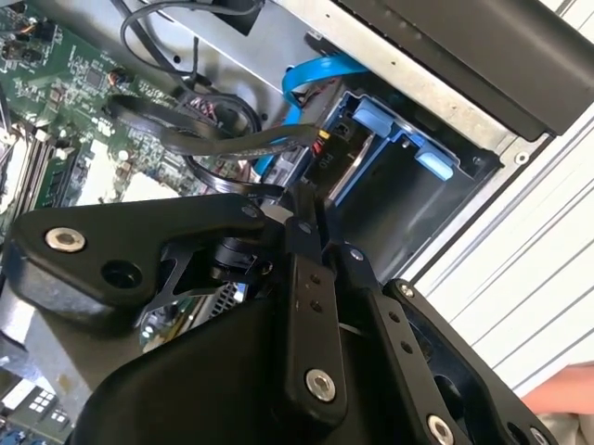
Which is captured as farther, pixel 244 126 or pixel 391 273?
pixel 244 126

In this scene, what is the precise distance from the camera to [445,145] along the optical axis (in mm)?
156

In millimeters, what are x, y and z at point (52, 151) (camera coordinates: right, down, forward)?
(-203, -58, 304)

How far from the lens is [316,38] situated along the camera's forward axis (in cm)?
16.0

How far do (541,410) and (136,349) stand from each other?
61.6 centimetres

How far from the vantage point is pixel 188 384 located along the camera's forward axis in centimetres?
6.3

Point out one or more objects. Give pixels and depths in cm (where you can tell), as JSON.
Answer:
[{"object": "disk", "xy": [347, 167], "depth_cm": 17.0}, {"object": "black wire", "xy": [213, 138]}, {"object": "blue flat cable", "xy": [321, 70]}]

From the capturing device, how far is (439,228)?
16.2 centimetres

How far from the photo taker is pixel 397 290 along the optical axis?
4.56 inches

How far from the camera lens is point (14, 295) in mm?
69

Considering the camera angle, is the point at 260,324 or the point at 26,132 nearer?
the point at 260,324

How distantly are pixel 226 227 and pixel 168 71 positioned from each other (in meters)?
0.238

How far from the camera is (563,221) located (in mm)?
312

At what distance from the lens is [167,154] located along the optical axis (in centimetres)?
31.3

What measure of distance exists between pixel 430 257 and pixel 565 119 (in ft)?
0.239

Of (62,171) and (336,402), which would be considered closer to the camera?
(336,402)

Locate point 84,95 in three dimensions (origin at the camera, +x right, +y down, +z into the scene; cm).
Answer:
(-17.4, -10.3, 30.1)

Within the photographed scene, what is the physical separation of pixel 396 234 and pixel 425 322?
0.103m
